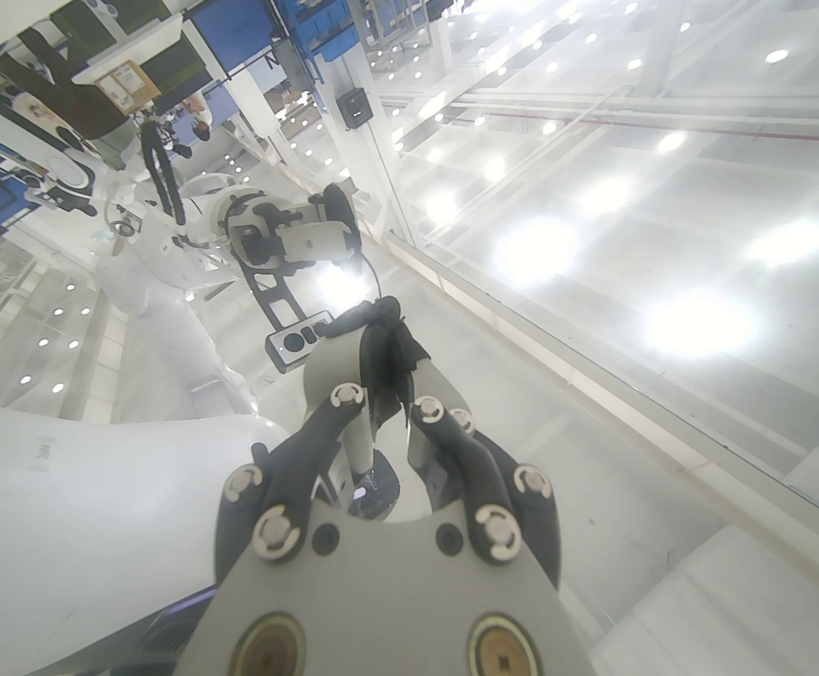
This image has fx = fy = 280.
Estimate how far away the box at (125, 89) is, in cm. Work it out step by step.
Real size ≈ 23.6 cm
Edge pixels: (112, 101), (145, 74)
Size in pixels = √((145 - 112)² + (101 - 74)²) = 43 px
Distance = focal length · real size / size in pixels = 280 · 23.6 / 43 = 153.7 cm
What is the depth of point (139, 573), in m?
0.277
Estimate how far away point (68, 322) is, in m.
6.501
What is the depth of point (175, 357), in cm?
52.1
